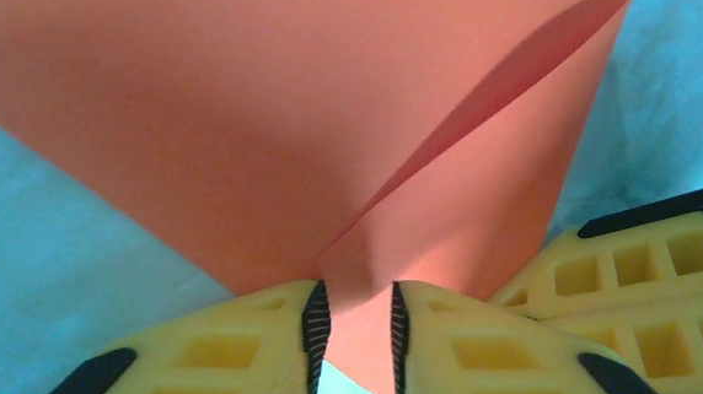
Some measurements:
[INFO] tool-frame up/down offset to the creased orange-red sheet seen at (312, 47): up by 2 inches
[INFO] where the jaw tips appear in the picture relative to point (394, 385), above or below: above
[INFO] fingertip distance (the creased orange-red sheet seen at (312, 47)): 2 inches
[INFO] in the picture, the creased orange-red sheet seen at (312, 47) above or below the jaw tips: above
